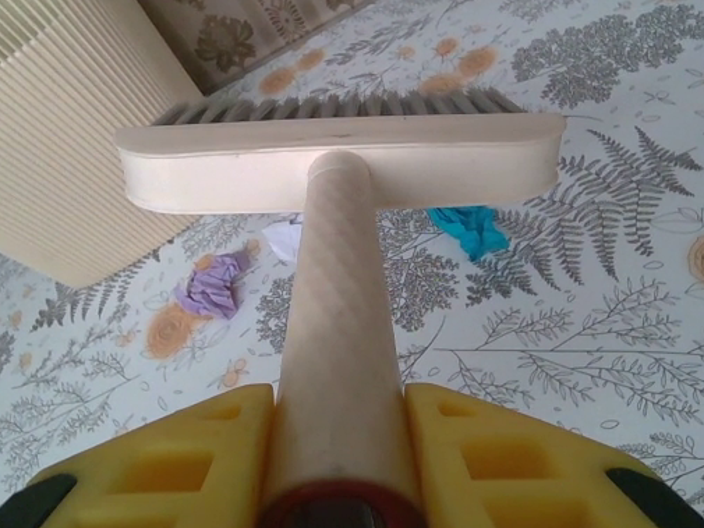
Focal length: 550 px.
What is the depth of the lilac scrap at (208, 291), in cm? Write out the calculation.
Physical size ≈ 4.5 cm
Edge pixels: (202, 314), (218, 255)
Size in the image = √((218 - 202)² + (314 - 255)²) = 61 px
Distance = focal length · physical size / size in the image = 550 · 4.5 / 61 = 40.6 cm
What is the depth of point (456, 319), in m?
0.324
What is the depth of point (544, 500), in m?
0.061
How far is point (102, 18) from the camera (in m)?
0.364
